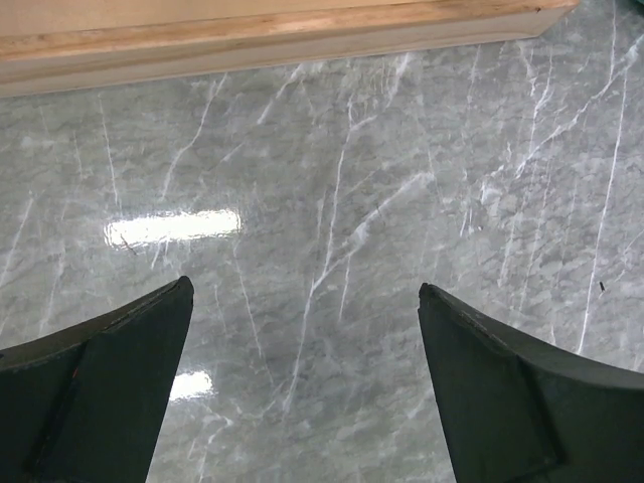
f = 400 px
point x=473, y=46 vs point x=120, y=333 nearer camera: point x=120, y=333
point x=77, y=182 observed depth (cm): 31
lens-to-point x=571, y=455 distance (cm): 6
